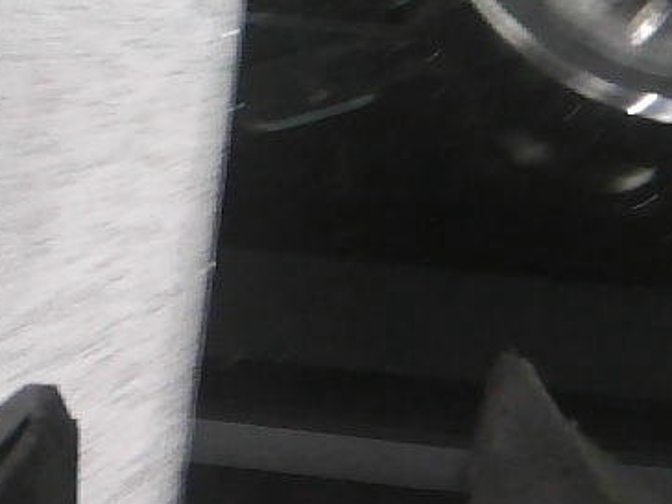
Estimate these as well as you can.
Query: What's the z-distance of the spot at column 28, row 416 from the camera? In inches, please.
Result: 4.0 inches.
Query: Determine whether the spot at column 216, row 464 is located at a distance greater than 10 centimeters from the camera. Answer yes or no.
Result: Yes.
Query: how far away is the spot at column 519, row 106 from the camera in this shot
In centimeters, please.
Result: 29.4 centimeters.
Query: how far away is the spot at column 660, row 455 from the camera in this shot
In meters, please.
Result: 0.264 meters.
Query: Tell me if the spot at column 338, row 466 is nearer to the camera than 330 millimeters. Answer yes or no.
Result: Yes.
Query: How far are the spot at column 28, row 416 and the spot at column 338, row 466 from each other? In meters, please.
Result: 0.158 meters.
